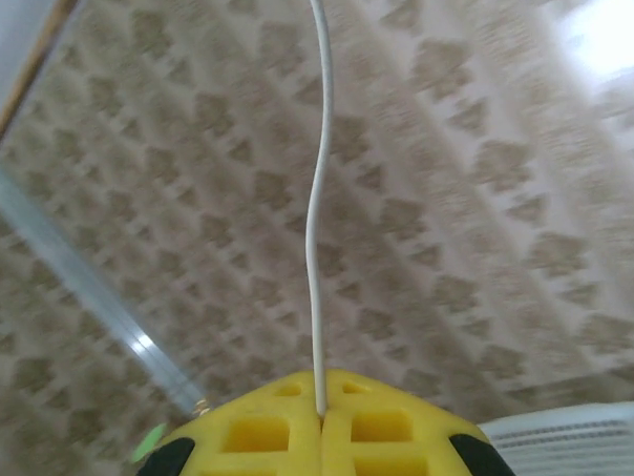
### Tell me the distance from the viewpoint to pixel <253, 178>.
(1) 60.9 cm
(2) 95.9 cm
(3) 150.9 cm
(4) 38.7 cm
1

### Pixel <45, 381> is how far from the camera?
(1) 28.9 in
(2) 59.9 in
1

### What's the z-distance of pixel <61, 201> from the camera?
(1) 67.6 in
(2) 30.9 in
2

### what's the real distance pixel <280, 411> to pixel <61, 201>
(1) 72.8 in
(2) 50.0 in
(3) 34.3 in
3

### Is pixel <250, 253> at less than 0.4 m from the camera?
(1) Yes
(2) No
2

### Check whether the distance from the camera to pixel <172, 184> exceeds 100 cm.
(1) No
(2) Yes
1

